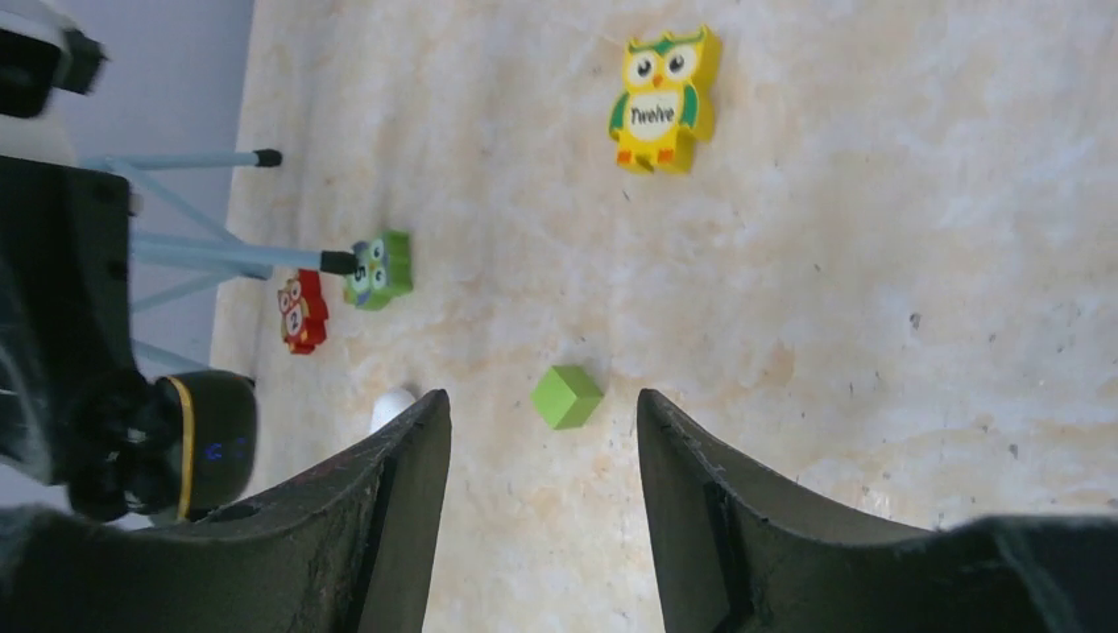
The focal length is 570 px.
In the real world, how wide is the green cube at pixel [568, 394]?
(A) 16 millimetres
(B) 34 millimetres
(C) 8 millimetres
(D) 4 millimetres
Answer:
B
